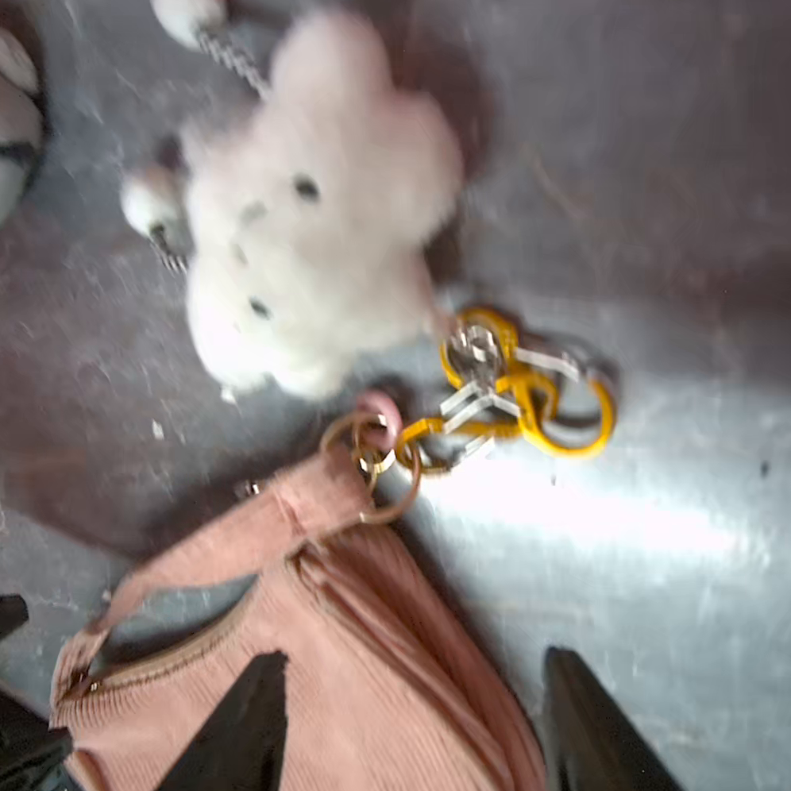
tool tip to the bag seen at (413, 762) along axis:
0.05 m
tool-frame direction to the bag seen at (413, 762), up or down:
down
